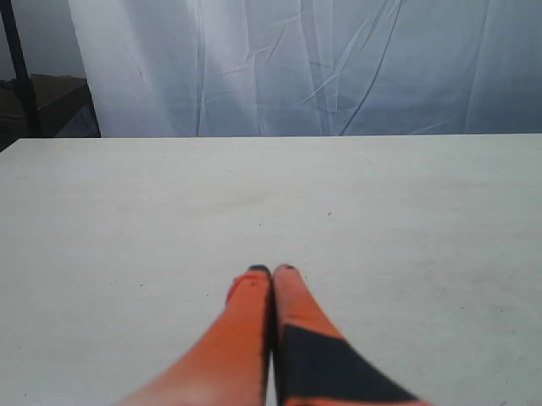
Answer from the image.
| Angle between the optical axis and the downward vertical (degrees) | 58 |
